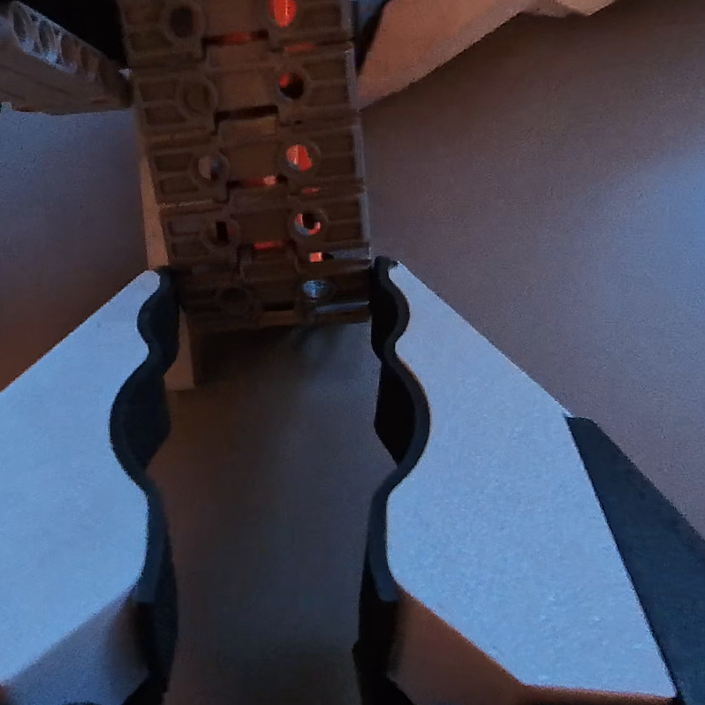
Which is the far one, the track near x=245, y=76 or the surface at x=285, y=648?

surface at x=285, y=648

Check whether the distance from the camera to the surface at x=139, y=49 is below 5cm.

no

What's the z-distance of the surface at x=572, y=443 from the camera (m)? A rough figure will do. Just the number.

0.09

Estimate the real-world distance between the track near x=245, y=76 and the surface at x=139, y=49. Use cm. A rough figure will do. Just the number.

2

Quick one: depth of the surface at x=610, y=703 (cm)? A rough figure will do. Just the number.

7

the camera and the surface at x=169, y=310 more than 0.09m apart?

yes

